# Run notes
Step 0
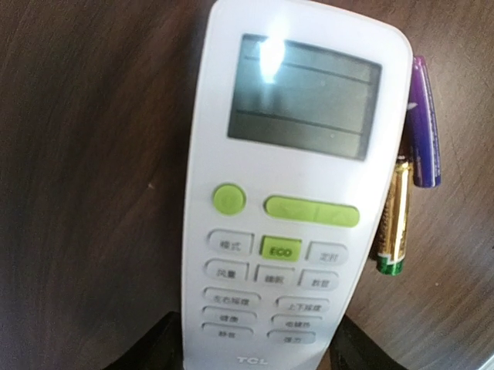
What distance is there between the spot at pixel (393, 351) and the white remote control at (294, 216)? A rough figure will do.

11cm.

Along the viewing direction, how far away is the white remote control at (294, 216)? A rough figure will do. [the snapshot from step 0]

7cm.

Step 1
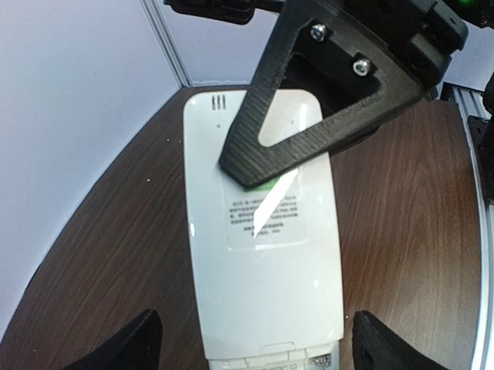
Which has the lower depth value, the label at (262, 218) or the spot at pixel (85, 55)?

The label at (262, 218).

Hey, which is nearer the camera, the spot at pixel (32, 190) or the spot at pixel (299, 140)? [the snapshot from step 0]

The spot at pixel (299, 140).

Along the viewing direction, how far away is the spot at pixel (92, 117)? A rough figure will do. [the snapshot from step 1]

51cm.

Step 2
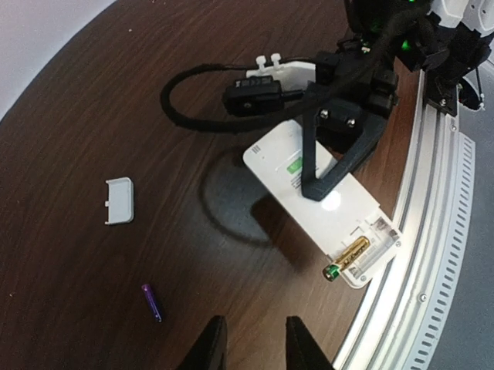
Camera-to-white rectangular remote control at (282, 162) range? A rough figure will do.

20cm.

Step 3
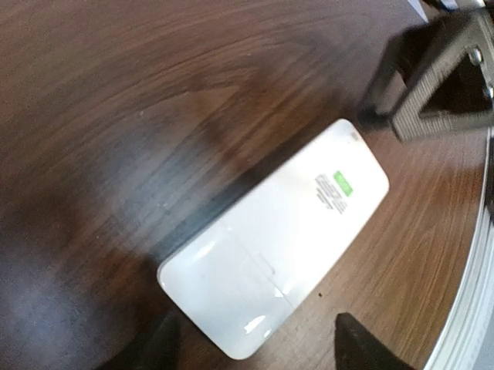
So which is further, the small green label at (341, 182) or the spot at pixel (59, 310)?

The small green label at (341, 182).

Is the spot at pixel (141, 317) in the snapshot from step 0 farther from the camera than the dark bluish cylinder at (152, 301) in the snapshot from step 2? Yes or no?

No.

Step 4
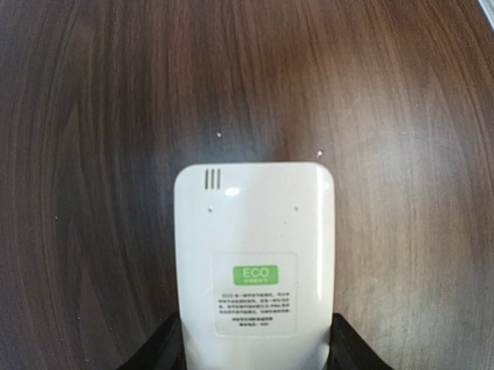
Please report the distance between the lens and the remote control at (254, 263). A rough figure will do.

8cm.

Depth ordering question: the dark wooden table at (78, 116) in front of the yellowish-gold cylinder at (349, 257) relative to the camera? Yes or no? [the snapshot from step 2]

No.

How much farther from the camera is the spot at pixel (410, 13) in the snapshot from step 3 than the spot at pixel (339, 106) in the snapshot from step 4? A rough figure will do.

22cm.

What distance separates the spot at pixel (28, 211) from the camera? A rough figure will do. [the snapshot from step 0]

9cm.

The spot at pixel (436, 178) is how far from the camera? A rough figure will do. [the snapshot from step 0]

7cm.

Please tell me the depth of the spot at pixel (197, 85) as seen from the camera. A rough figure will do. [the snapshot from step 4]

11cm.

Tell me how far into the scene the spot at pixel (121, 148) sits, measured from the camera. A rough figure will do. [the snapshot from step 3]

11cm.

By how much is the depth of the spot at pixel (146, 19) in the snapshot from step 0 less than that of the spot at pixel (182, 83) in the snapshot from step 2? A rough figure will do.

29cm.

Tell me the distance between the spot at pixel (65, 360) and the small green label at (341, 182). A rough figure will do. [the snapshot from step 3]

16cm.

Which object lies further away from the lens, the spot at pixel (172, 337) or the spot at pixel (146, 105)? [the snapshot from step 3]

The spot at pixel (146, 105).

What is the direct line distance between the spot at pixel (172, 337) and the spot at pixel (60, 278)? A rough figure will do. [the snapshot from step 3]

6cm.

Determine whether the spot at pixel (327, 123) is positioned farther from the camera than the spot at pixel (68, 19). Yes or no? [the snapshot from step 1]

No.

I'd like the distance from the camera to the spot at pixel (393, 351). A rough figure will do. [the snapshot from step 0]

11cm.

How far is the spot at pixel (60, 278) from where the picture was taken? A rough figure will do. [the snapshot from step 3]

9cm.

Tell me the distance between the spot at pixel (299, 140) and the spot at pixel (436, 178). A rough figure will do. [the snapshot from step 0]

5cm.

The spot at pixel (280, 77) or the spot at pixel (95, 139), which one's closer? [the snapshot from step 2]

The spot at pixel (280, 77).

